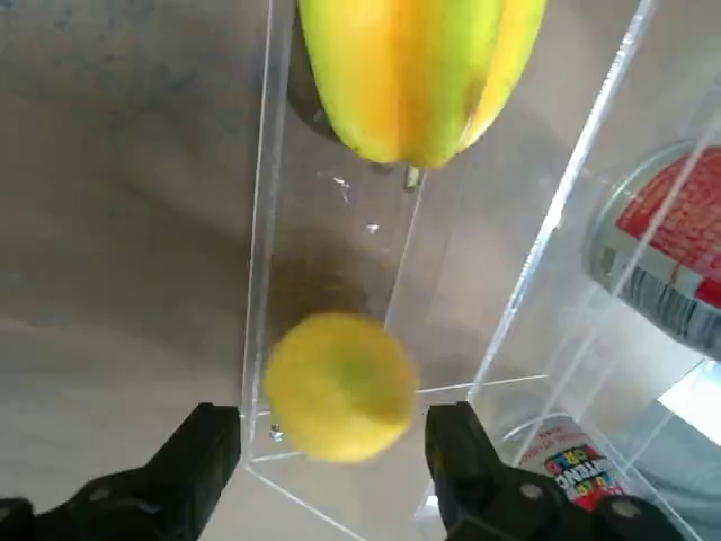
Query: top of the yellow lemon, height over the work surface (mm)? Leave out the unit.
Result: 72
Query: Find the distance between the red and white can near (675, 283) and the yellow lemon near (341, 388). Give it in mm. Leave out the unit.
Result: 109
